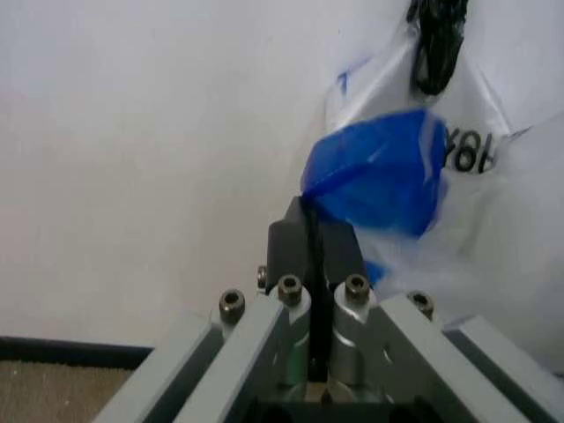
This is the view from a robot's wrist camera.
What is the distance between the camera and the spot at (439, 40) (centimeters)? 38.0 cm
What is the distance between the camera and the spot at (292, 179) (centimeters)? 48.6 cm
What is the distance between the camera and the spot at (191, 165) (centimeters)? 47.4 cm
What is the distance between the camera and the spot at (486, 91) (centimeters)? 39.7 cm
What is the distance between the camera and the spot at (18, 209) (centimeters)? 49.7 cm
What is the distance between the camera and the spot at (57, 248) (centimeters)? 52.6 cm
